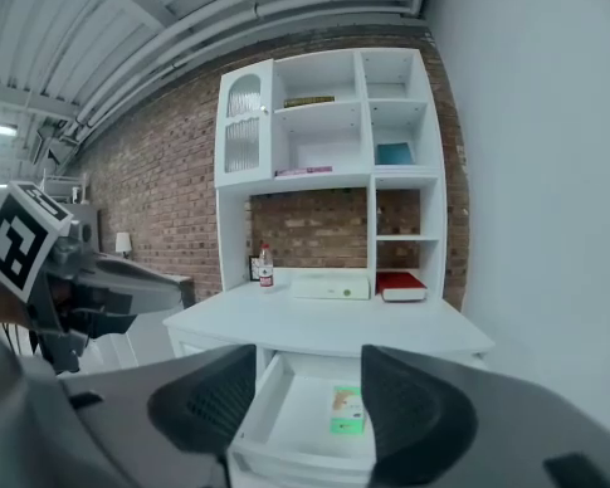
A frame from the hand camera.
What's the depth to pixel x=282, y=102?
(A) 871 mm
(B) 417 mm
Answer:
A
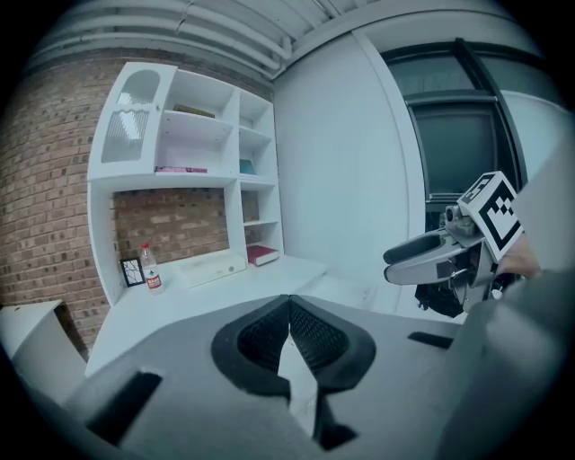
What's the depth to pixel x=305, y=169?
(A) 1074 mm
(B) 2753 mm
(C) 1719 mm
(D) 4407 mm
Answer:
A
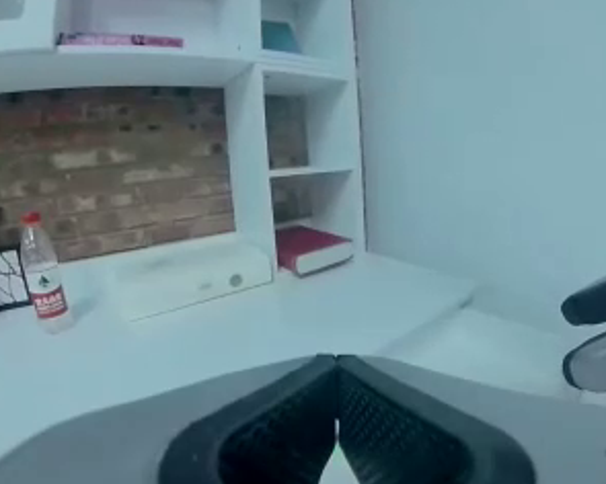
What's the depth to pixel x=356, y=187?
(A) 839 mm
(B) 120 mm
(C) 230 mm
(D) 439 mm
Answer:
A
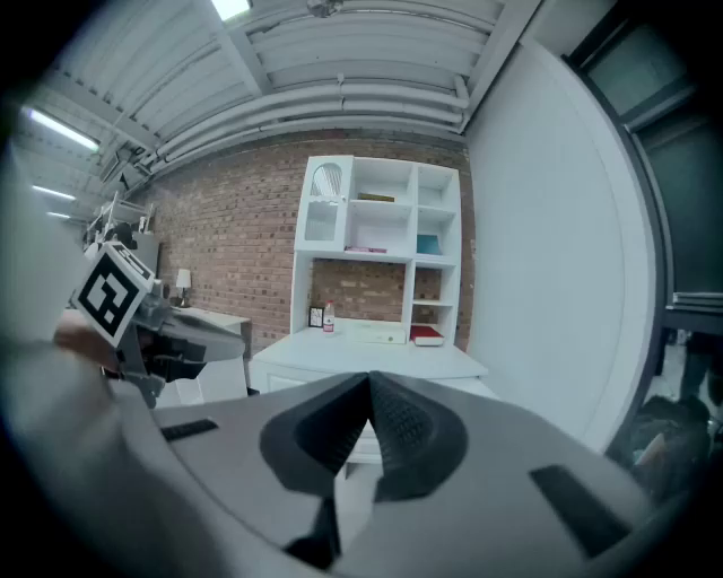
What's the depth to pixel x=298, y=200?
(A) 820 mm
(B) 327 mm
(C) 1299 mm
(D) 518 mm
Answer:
C
